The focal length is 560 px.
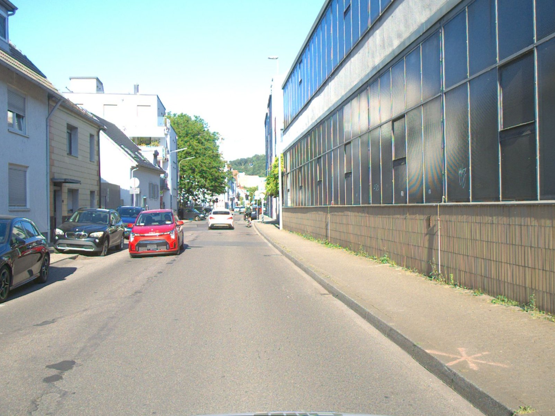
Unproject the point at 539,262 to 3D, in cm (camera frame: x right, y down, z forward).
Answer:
(332, 65, 713)

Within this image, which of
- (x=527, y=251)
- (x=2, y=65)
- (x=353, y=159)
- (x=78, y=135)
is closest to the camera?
(x=527, y=251)

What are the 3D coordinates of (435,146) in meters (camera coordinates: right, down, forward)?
(3.03, -1.12, 10.74)

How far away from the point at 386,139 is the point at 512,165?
589 cm

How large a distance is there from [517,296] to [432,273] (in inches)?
121

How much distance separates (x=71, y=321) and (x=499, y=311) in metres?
5.51

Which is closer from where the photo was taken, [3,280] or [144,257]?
[3,280]

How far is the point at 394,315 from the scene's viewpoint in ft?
23.8

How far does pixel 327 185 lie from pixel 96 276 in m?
10.4

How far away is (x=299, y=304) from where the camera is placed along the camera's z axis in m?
8.89

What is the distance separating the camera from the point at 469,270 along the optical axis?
9.14 m

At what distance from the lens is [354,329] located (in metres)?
7.05

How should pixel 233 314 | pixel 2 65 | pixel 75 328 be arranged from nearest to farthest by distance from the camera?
pixel 75 328, pixel 233 314, pixel 2 65

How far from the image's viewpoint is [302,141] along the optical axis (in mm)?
27034

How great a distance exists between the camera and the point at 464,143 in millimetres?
9963

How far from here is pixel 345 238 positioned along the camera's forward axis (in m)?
18.0

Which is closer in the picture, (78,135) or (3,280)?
(3,280)

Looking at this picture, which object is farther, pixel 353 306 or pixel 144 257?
pixel 144 257

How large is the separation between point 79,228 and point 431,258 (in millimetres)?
12669

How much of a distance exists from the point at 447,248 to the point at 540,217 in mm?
2940

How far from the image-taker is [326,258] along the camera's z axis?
617 inches

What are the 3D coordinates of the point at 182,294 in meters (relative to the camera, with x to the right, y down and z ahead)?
(-1.66, 1.45, 9.76)

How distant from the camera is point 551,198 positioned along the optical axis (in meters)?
6.94
